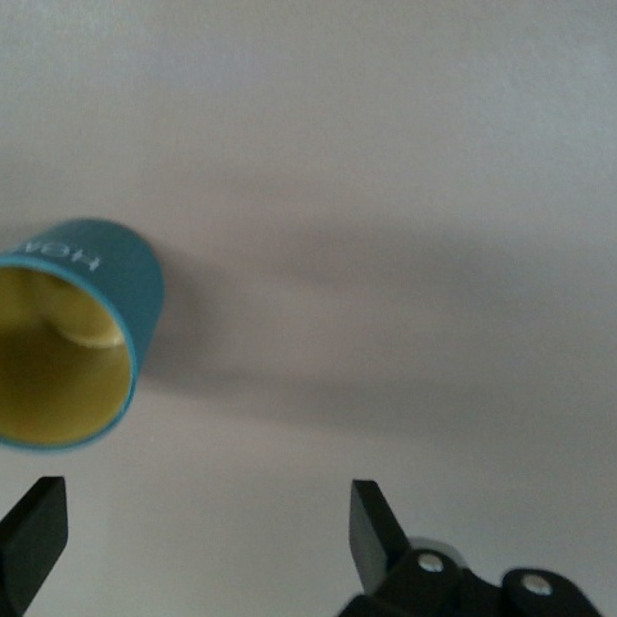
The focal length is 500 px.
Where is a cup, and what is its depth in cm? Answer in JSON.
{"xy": [30, 339], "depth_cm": 26.1}
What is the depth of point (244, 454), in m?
0.312
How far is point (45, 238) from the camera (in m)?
0.221
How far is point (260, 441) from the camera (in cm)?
30.9
